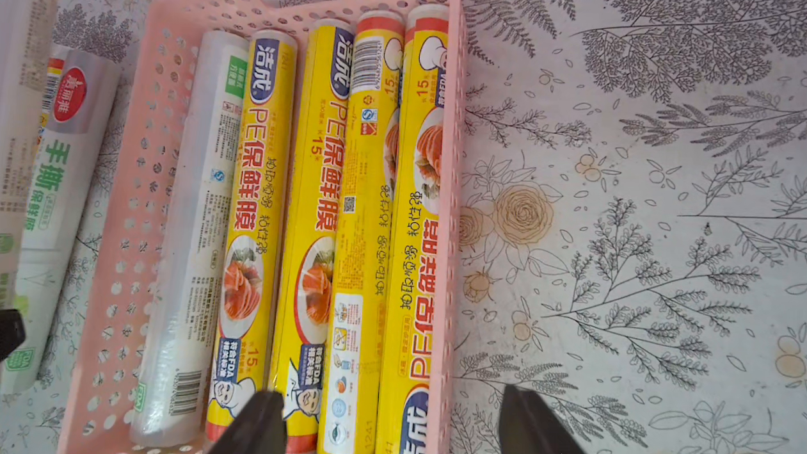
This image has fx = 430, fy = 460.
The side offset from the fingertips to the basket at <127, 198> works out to 20.3 cm to the left.
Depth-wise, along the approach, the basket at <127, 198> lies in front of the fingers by 22.6 cm.
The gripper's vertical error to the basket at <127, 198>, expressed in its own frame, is 7.5 cm down.
